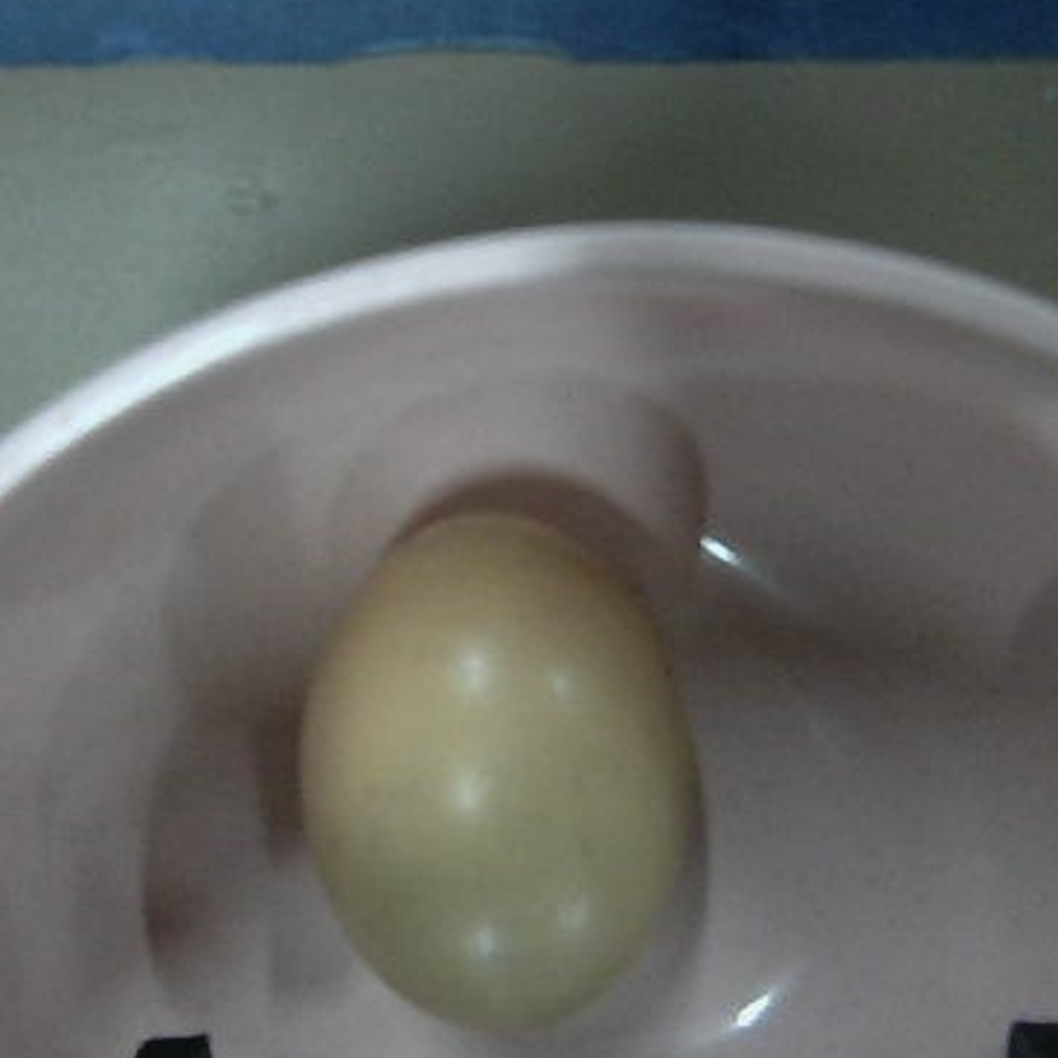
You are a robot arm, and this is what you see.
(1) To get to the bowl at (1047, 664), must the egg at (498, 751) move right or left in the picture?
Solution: Right.
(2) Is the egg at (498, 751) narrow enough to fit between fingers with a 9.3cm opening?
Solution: Yes.
